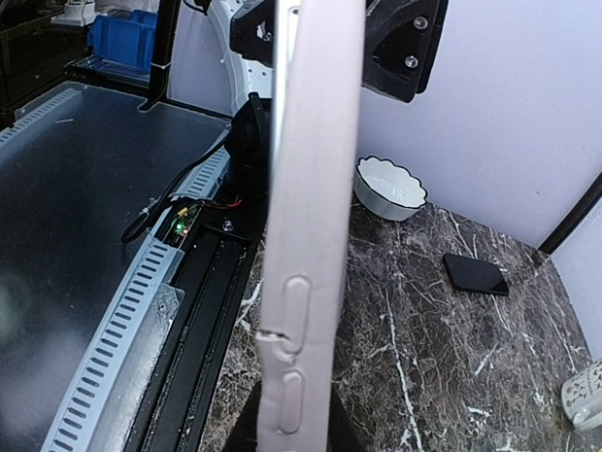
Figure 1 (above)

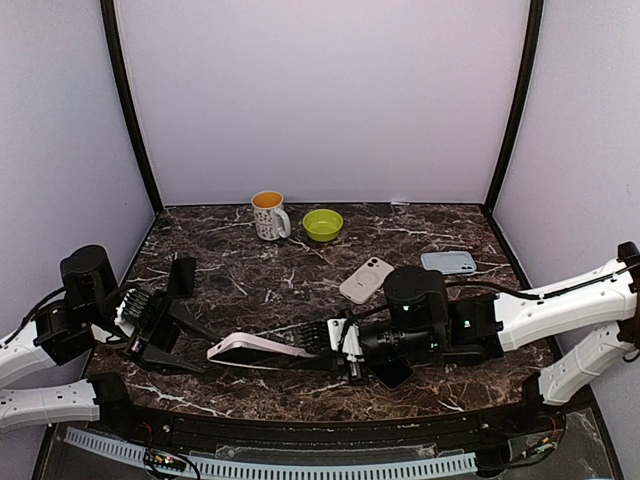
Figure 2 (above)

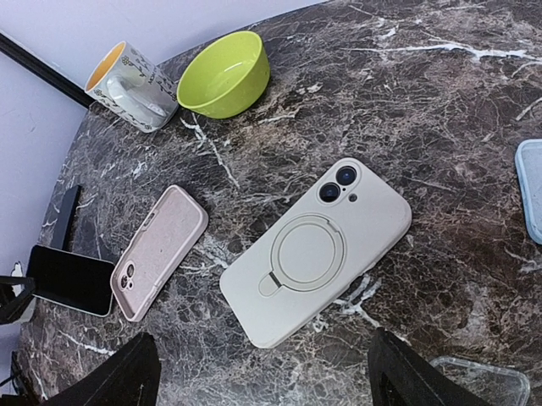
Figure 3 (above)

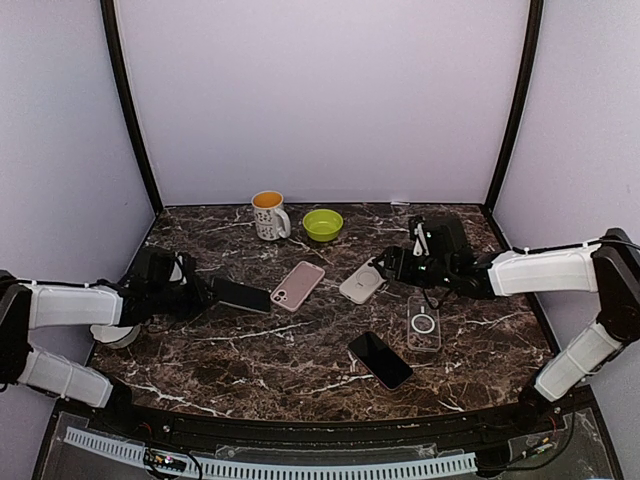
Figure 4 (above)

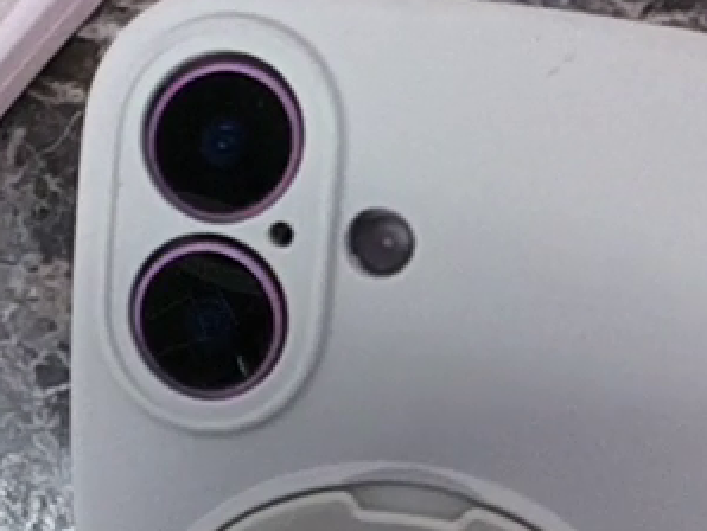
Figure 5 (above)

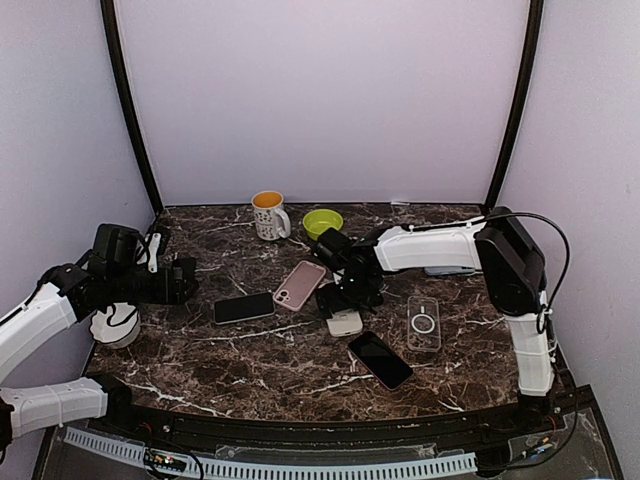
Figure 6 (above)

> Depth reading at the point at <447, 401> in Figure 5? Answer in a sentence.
Relative to the camera, the point at <447, 401> in Figure 5 sits at a depth of 76mm.
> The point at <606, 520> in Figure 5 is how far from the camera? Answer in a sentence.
The scene depth at the point at <606, 520> in Figure 5 is 74mm.
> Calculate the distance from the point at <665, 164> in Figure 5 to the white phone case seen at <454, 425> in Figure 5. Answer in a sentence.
The point at <665, 164> in Figure 5 and the white phone case seen at <454, 425> in Figure 5 sit about 32mm from each other.
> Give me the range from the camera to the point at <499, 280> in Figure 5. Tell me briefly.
The depth of the point at <499, 280> in Figure 5 is 74mm.
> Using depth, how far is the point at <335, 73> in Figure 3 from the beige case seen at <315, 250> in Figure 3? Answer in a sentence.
The distance from the point at <335, 73> in Figure 3 to the beige case seen at <315, 250> in Figure 3 is 182mm.
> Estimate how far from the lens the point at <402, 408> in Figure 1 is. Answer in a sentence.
Measured from the camera, the point at <402, 408> in Figure 1 is 313mm away.
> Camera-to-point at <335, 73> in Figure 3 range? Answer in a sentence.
The camera is separated from the point at <335, 73> in Figure 3 by 267mm.
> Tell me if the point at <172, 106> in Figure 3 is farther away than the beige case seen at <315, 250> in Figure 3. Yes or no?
Yes.
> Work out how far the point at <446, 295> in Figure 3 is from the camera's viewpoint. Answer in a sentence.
The distance between the lens and the point at <446, 295> in Figure 3 is 154mm.
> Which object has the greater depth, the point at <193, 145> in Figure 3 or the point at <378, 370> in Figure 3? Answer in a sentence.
Ranking the point at <193, 145> in Figure 3 and the point at <378, 370> in Figure 3 by depth, the farther comes out as the point at <193, 145> in Figure 3.
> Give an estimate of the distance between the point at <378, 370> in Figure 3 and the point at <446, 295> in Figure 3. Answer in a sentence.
In the real scene, the point at <378, 370> in Figure 3 and the point at <446, 295> in Figure 3 are separated by 101mm, point to point.
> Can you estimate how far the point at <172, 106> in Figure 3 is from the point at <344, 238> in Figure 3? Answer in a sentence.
The 3D distance between the point at <344, 238> in Figure 3 and the point at <172, 106> in Figure 3 comes to 299mm.
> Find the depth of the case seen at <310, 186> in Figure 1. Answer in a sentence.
The case seen at <310, 186> in Figure 1 sits 46mm from the camera.
